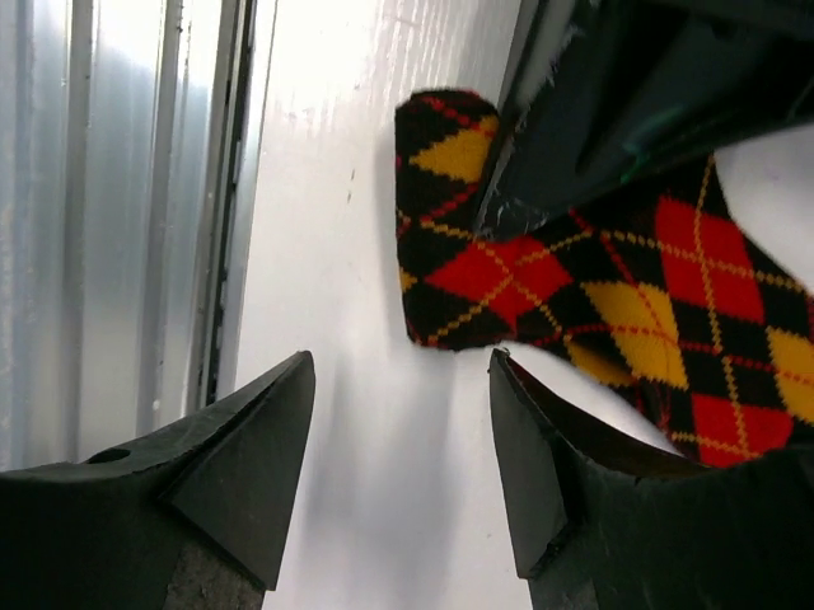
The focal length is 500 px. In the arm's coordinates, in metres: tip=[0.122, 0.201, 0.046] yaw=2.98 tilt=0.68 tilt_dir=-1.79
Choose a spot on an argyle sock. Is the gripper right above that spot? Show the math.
Argyle sock: at (645, 289)
Going straight down, the gripper lands at: (400, 331)
Error right in the image: about 0.085 m
Error up in the image: about 0.017 m
Image right, in the arm's axes = (cos(yaw), sin(yaw)) = (cos(2.98), sin(2.98)) = (-0.987, 0.161)
Image up, in the arm's axes = (-sin(yaw), cos(yaw)) = (-0.161, -0.987)
Move = error right * image right + error up * image up = 0.085 * (-0.987, 0.161) + 0.017 * (-0.161, -0.987) = (-0.087, -0.003) m
Target = tip + move = (0.122, 0.201) + (-0.087, -0.003) = (0.035, 0.198) m
Distance to move = sqrt((-0.087)^2 + (-0.003)^2) = 0.087 m
Lined up (within 0.02 m)? 0.087 >= 0.02, so no
